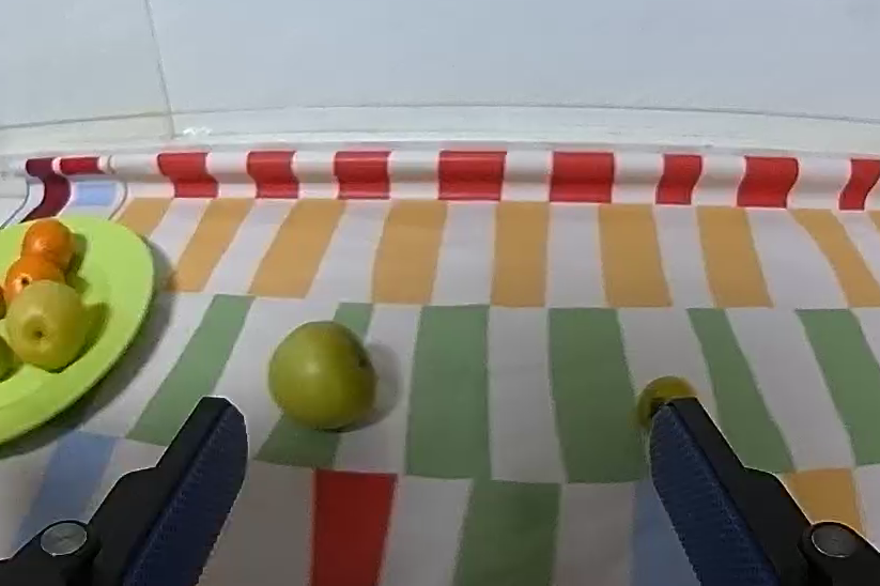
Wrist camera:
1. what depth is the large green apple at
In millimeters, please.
272
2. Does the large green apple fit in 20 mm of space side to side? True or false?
false
